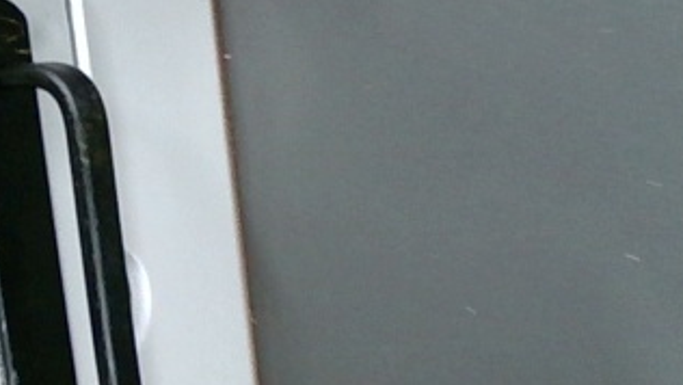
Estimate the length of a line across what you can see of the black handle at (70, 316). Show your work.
True size ≈ 3.7 cm
Edges: (1, 326), (129, 308)
Size in pixels = √((129 − 1)² + (326 − 308)²) = 129 px
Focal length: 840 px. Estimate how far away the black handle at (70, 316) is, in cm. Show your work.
Distance from the camera = focal length × true size ÷ size in pixels = 840 × 3.7 ÷ 129 = 24.1 cm
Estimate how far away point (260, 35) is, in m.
0.389
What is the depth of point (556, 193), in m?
0.354
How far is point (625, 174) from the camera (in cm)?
34.4
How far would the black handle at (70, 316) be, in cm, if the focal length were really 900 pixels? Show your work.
Distance from the camera = focal length × true size ÷ size in pixels = 900 × 3.7 ÷ 129 = 25.8 cm
